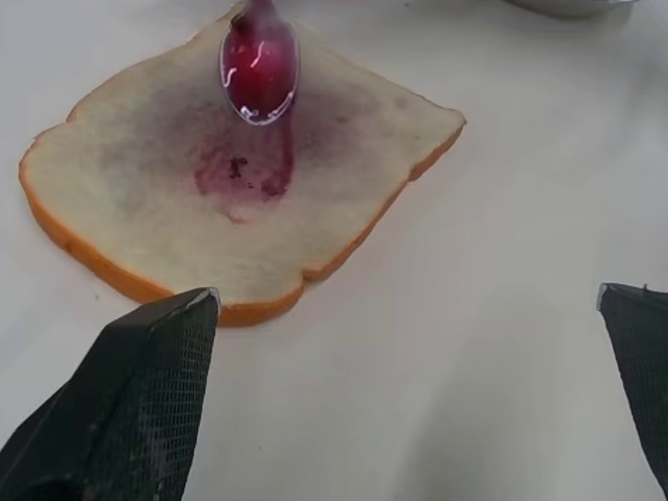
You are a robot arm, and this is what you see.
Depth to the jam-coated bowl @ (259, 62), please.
8.0 in
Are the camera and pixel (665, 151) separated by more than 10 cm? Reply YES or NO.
YES
